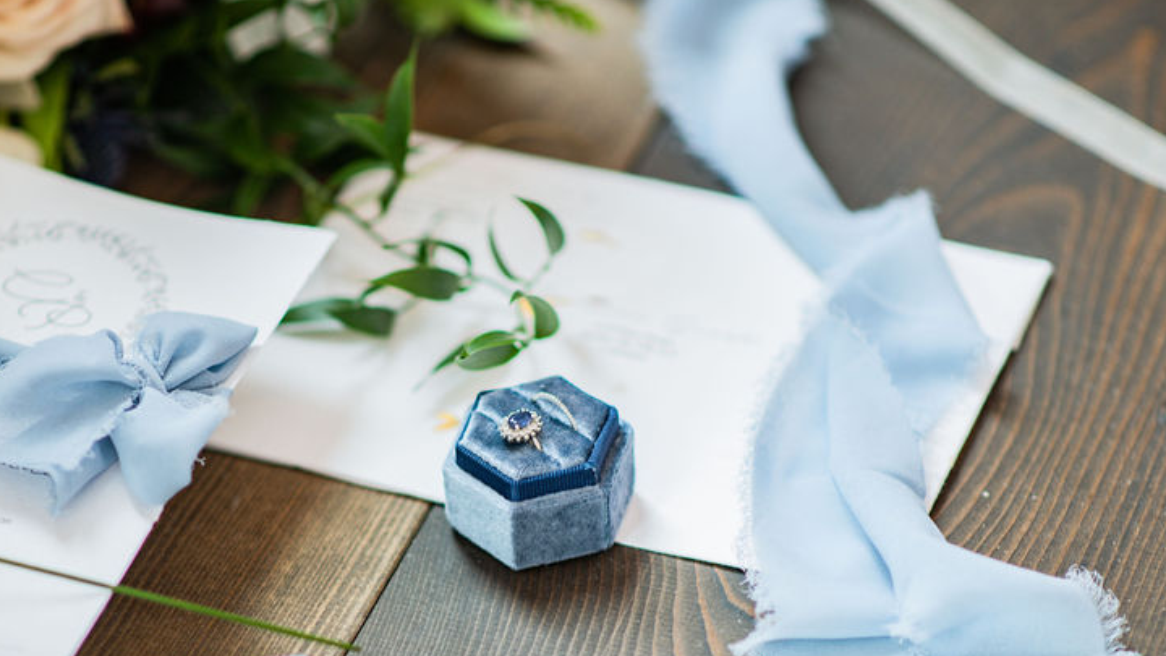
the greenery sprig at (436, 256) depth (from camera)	0.674 m
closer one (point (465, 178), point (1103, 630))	point (1103, 630)
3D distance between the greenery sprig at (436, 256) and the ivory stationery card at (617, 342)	0.063 m
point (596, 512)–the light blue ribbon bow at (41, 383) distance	0.141 m
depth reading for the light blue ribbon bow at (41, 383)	0.585 m
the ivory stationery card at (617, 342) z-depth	0.647 m
